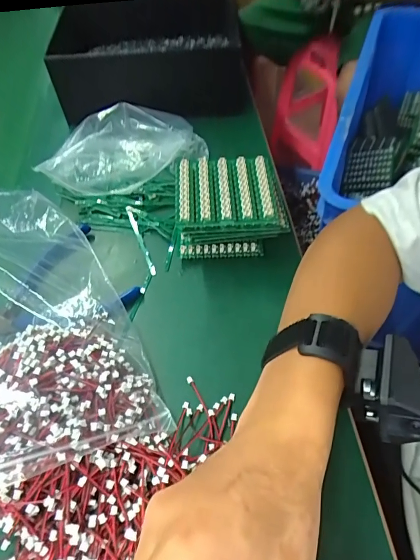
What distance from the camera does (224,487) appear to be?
17.1 centimetres

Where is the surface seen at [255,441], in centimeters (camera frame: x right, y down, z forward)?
(2.4, 8.4, 19.7)

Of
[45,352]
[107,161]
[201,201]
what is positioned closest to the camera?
[45,352]

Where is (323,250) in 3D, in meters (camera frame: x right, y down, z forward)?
(0.104, -0.027, 0.344)

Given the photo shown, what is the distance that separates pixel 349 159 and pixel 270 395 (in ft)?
2.031

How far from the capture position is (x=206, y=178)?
1.139 feet

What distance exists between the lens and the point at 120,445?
0.833 feet

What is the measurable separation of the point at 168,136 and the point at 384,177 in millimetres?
420

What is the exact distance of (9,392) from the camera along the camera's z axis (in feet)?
0.798

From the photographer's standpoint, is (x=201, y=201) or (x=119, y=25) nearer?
(x=201, y=201)

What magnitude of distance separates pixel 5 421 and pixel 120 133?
0.319m

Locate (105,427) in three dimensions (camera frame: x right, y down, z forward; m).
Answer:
(-0.071, 0.099, 0.254)

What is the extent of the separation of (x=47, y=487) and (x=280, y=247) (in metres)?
0.268

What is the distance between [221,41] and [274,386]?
1.741ft

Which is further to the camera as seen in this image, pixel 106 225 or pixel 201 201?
pixel 106 225

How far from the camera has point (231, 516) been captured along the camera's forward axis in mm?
158

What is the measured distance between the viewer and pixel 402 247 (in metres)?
0.289

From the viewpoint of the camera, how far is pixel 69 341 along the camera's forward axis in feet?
0.936

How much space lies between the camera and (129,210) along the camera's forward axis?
404 mm

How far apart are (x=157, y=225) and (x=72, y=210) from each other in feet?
0.340

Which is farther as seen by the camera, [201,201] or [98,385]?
[201,201]

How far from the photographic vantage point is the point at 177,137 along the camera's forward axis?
0.414 m

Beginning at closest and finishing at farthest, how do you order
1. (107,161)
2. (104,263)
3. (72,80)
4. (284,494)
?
(284,494), (104,263), (107,161), (72,80)
